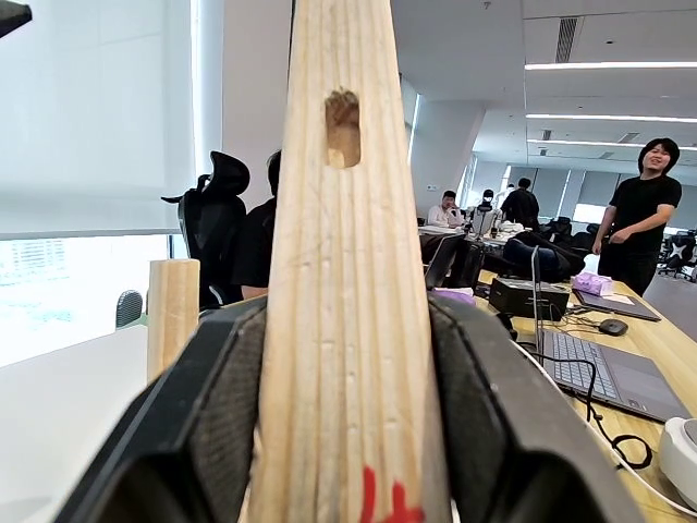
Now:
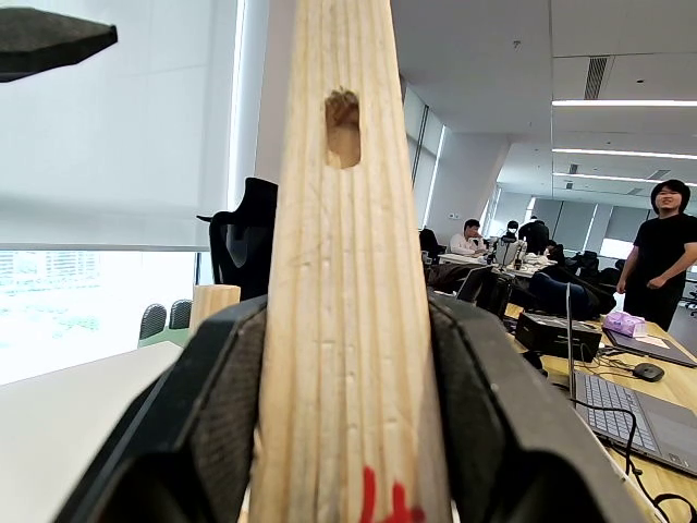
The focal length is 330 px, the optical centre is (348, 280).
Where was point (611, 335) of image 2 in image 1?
[580, 294]
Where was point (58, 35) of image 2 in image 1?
out of view
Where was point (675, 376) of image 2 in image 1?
[639, 329]
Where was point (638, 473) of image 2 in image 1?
[599, 418]
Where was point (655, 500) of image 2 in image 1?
[613, 441]
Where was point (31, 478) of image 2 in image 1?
[7, 464]
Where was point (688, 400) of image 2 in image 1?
[650, 351]
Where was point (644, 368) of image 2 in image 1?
[609, 324]
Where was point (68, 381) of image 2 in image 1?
[38, 370]
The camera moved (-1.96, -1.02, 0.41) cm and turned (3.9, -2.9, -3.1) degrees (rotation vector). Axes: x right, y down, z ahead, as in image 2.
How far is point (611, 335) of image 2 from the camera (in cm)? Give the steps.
Match in image 1: (580, 294)
Lens distortion: small
Corrected for the turn = (580, 294) rotated by (-3.9, 2.9, 3.1) degrees = (606, 331)
Disparity in x = 606 - 611 = -5 px, too small to triangulate
Depth ~ 133.0 cm
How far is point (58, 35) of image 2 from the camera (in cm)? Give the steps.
Match in image 1: out of view, so can't triangulate
Depth ~ 12.1 cm
